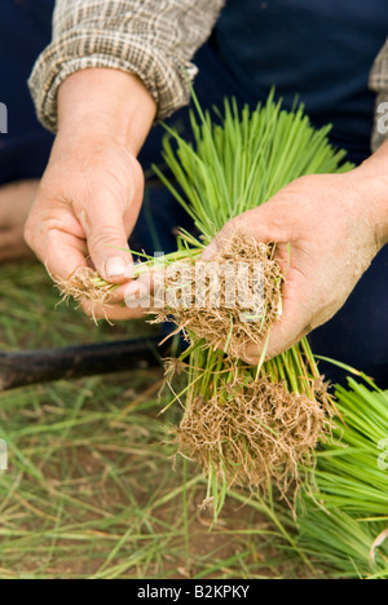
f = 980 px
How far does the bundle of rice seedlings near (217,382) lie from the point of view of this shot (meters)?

0.613 m.

